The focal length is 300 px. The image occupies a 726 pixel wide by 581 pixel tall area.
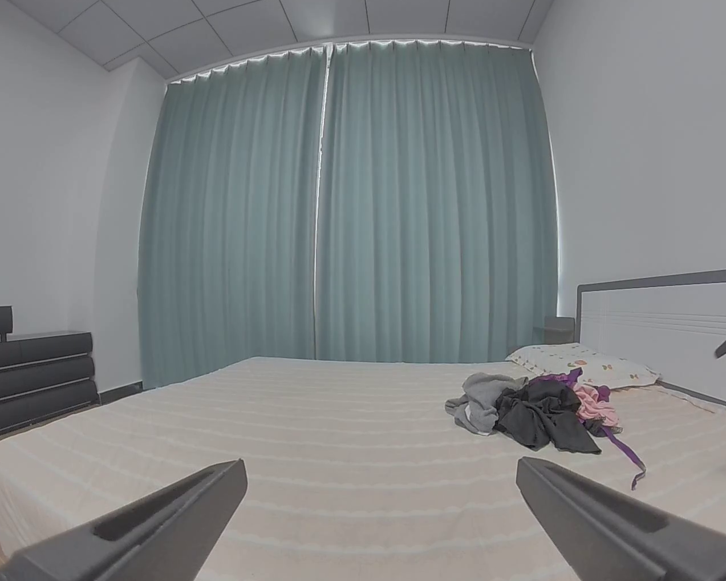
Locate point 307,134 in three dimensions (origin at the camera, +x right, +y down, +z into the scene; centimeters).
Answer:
(-42.6, -117.5, 209.9)

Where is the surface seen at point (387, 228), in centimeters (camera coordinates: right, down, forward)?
(16.3, -42.6, 199.7)

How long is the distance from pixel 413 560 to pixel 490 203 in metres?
2.069

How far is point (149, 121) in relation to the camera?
2211mm

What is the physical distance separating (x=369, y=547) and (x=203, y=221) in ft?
8.034

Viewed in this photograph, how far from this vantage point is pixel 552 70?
5.431 ft

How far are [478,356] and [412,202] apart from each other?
3.770 ft

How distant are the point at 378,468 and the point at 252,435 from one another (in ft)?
1.078

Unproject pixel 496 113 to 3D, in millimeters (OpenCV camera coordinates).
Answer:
(974, -1355, 1934)

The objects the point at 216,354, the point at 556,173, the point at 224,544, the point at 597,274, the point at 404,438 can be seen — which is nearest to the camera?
the point at 224,544

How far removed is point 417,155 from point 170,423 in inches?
81.24

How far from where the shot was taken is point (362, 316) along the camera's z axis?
6.543ft

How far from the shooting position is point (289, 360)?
1640 millimetres

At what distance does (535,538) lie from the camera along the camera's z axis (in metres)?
0.276

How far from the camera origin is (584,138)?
141.4cm

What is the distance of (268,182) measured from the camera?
2.128m

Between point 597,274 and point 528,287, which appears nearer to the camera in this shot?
point 597,274

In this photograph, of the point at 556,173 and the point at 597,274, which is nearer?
the point at 597,274

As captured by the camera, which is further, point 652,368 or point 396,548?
point 652,368

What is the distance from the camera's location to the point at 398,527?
0.339 m

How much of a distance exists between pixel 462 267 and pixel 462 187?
22.15 inches

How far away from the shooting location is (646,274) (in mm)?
972

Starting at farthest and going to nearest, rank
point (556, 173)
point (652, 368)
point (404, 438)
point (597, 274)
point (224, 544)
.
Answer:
point (556, 173)
point (597, 274)
point (652, 368)
point (404, 438)
point (224, 544)
